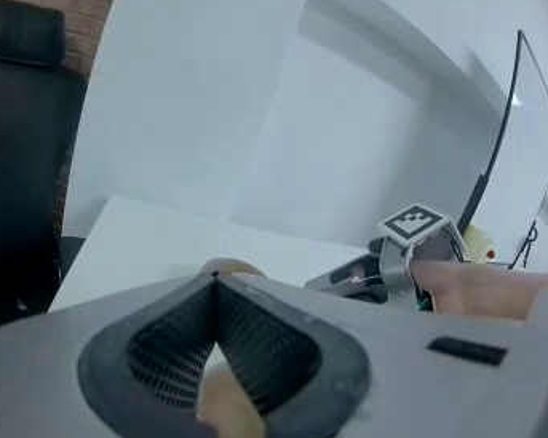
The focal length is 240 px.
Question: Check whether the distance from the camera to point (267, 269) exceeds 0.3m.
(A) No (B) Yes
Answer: B

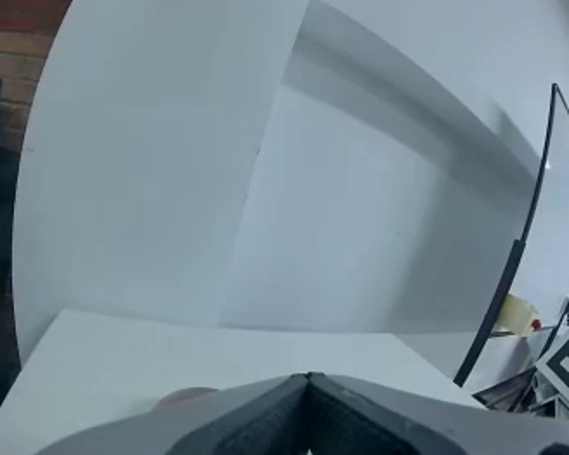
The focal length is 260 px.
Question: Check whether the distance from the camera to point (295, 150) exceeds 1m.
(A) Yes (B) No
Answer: B

